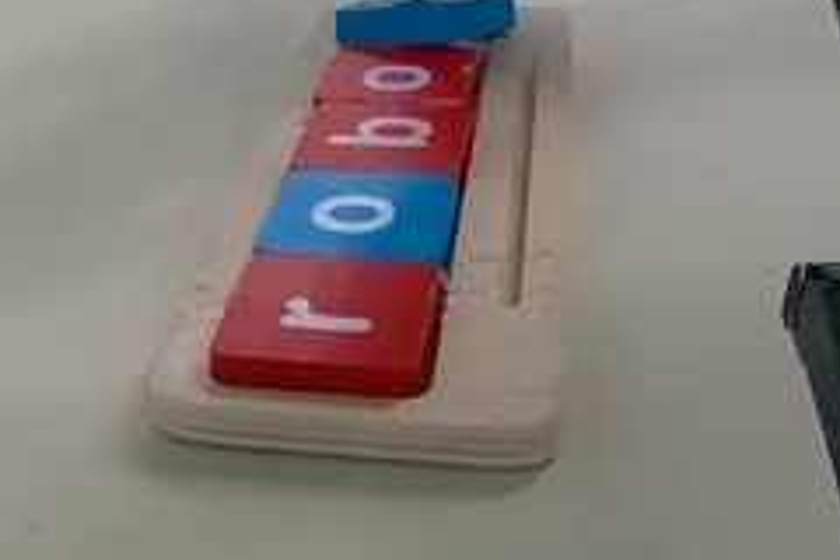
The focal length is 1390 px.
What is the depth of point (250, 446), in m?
0.201
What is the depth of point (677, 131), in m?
0.277
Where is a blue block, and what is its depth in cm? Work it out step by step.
Location: (330, 215)
Endpoints: (272, 214), (457, 221)
Size in the image = sqrt((457 - 272)**2 + (221 - 214)**2) = 185 px
Actual size ~ 3.2 cm
Depth = focal length * actual size / size in the image = 1390 * 3.2 / 185 = 24.0 cm
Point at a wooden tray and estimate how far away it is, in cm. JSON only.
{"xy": [491, 414], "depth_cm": 19.0}
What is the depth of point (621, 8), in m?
0.327
